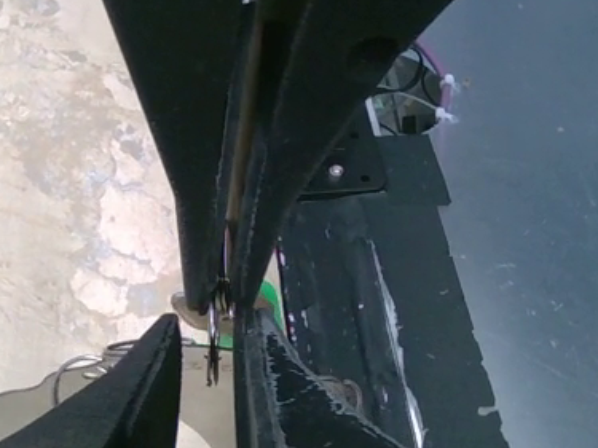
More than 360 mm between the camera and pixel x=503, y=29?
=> Yes.
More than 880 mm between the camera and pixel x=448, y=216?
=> No.
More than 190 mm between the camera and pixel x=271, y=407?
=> No.
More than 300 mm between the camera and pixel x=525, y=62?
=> Yes.
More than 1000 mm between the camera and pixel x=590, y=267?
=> No.
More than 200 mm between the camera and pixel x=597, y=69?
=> Yes.
